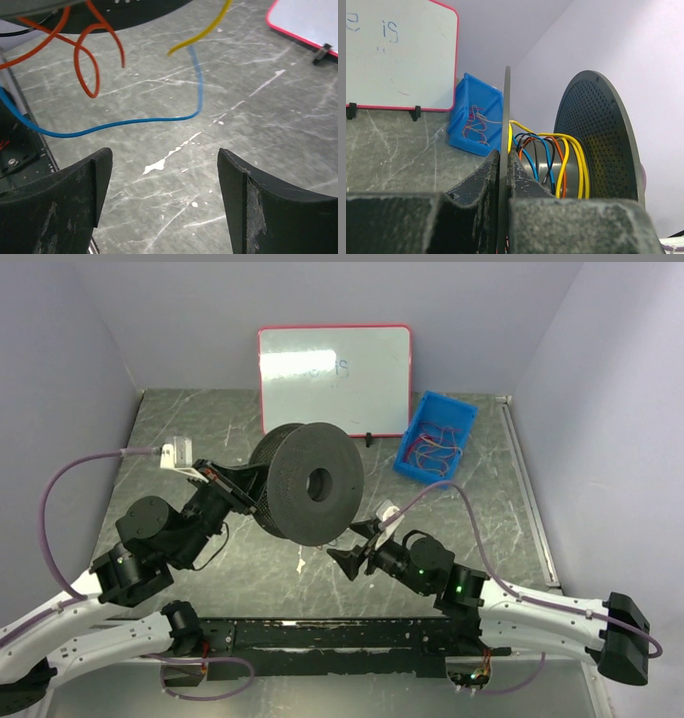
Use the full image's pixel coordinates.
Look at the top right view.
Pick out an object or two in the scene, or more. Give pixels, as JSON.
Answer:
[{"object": "cables", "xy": [566, 151]}]

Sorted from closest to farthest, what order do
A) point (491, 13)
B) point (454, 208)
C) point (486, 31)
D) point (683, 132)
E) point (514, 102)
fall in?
point (454, 208) → point (683, 132) → point (491, 13) → point (486, 31) → point (514, 102)

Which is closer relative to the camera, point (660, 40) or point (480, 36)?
point (660, 40)

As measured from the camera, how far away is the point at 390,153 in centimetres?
52.2

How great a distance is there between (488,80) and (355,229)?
3.294 ft

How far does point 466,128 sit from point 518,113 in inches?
12.91

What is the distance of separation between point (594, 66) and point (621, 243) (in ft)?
2.746

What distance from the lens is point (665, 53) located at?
658 mm

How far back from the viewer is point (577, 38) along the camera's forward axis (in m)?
0.832

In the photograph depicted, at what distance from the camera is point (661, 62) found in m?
0.665

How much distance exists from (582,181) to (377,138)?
51.0cm

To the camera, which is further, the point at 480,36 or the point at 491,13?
the point at 480,36

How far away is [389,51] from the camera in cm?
55.1

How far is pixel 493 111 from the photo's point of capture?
0.803m

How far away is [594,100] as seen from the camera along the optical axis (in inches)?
6.71

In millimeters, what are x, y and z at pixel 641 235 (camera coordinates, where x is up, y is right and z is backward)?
(-15, 17, -31)

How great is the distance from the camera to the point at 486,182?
9.1 centimetres

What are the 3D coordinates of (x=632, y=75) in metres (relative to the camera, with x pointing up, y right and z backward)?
(0.161, 0.369, -0.716)
